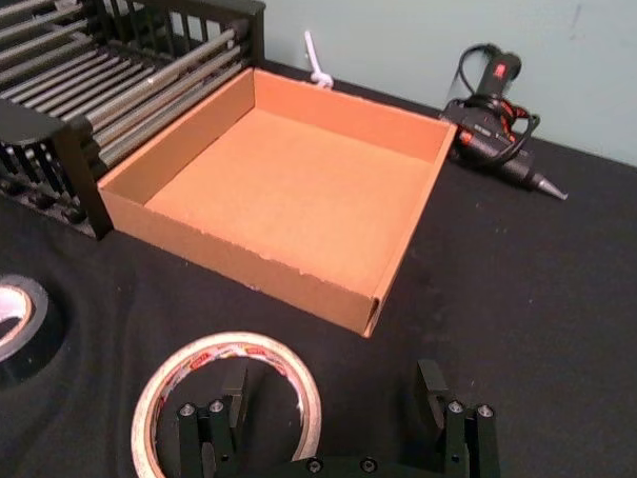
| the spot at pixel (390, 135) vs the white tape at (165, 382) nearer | The white tape at (165, 382) |
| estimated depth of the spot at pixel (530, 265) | 29.3 centimeters |
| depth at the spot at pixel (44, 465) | 19.0 centimeters |
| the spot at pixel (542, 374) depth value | 23.5 centimeters |
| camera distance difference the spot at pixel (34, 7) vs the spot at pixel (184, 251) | 11.8 centimeters |
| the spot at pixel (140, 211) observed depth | 26.5 centimeters |
